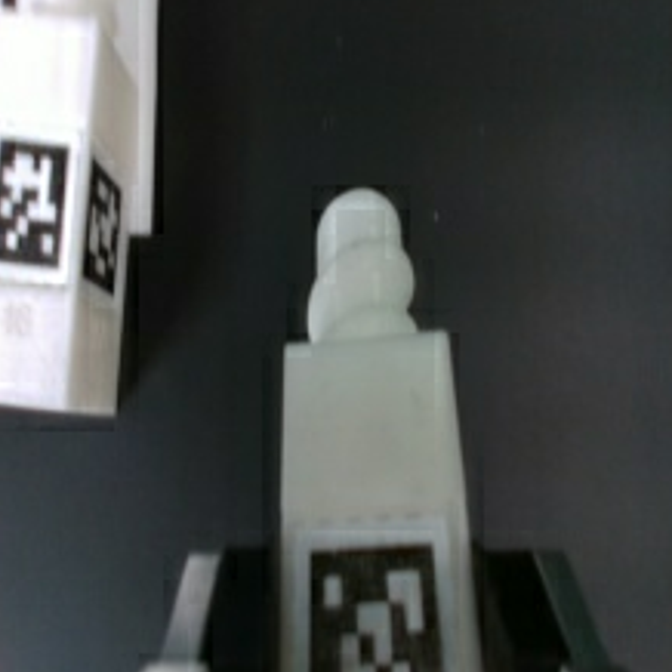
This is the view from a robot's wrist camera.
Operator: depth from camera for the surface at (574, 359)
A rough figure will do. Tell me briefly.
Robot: Depth: 0.16 m.
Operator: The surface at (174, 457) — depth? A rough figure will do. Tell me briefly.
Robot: It's roughly 0.16 m from the lens.
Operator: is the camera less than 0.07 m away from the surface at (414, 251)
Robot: no
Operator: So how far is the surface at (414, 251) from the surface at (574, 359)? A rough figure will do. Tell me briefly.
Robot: Straight line: 0.06 m.
